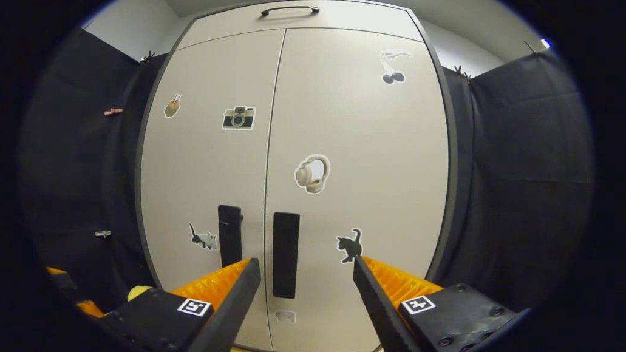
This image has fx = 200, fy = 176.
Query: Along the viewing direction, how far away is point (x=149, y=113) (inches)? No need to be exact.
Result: 10 in or so.
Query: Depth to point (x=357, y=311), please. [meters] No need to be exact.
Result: Somewhere near 0.25 m.
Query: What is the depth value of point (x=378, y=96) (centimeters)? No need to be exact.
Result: That's 24 cm.
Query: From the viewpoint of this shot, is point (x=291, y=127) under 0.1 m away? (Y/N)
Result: N
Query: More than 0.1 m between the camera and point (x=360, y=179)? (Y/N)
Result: Y
